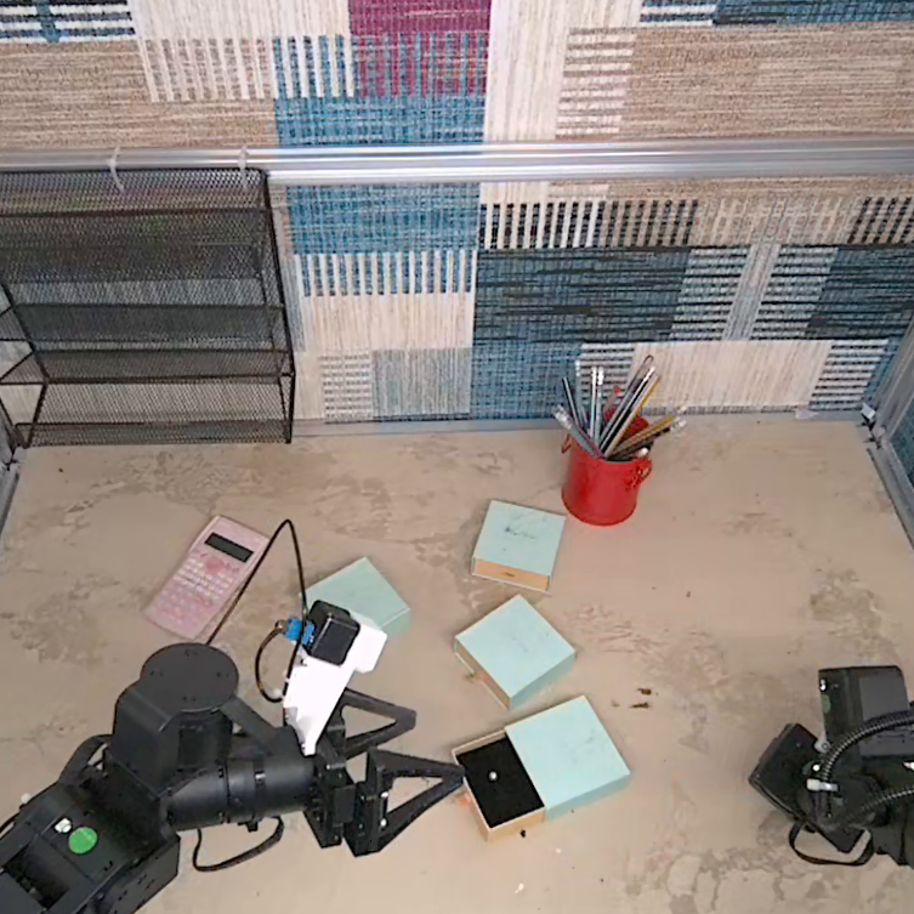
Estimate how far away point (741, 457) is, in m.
1.204
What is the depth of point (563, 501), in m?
1.145
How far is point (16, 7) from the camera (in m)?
0.840
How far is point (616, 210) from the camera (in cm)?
103.9
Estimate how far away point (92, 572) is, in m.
1.091
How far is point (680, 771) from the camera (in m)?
0.942
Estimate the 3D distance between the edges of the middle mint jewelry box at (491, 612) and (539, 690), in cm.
9.8
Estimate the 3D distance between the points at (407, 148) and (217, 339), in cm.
34.5
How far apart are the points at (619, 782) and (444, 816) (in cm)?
17.4
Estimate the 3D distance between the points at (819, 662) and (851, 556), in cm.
16.7
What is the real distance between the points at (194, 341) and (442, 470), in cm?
35.5
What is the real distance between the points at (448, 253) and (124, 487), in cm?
49.9
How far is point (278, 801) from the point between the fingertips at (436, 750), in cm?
12.5
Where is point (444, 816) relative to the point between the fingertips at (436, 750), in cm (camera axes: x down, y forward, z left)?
12.4, 23.7, -1.5
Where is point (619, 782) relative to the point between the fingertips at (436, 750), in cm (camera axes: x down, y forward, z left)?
9.3, 24.2, -18.6
